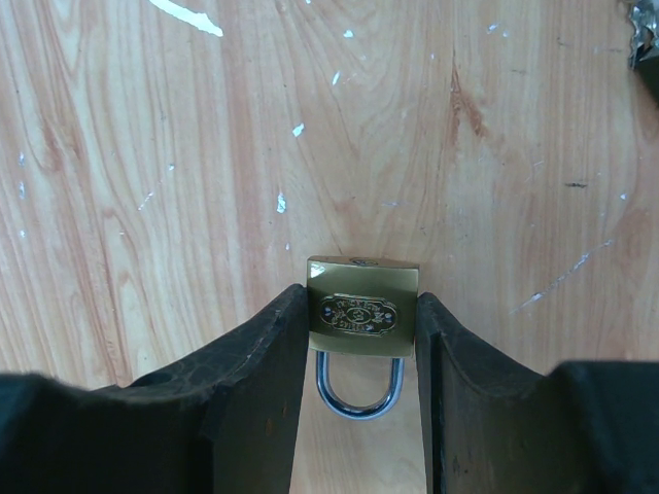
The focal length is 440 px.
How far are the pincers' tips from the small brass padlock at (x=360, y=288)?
0.7 centimetres.

